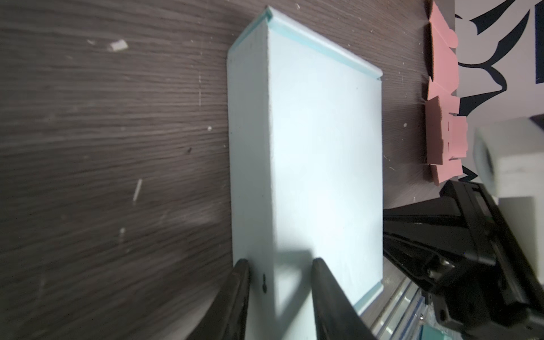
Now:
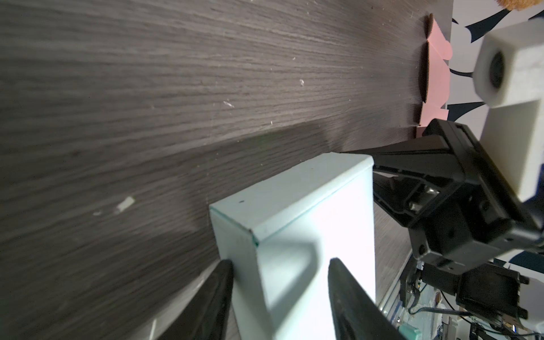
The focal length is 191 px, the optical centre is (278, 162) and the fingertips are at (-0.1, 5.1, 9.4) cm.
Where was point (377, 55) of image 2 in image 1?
[376, 14]
